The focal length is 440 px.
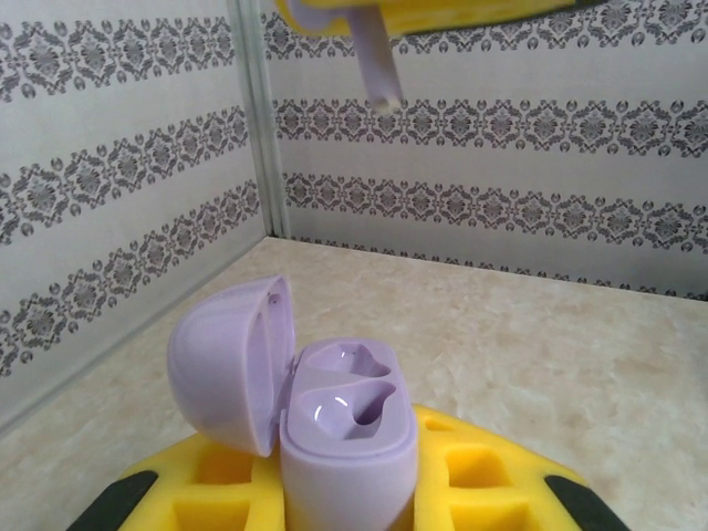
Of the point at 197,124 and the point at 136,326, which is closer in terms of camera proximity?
the point at 136,326

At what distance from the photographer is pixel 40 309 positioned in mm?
498

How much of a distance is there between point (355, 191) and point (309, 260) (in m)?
0.156

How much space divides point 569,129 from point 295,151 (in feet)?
1.477

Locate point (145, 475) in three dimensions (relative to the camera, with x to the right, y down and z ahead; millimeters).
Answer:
(-29, 29, 61)

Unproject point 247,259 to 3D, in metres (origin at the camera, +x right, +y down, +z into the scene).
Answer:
(-0.173, -0.017, 0.758)

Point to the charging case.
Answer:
(349, 437)

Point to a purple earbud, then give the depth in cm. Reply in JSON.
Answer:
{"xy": [376, 66], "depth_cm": 7.6}

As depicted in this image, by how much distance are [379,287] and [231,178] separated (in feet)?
1.091

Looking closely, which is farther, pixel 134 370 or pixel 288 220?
pixel 288 220

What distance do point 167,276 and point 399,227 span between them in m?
0.398

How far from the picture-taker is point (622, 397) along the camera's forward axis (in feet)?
1.430

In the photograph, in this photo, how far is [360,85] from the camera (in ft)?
2.272

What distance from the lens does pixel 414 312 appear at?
588 mm

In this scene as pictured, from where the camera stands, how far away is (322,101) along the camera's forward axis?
73.2cm

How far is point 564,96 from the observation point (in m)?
0.581

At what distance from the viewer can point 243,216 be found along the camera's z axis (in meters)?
0.812

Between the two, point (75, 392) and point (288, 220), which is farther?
point (288, 220)

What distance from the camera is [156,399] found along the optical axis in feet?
1.569
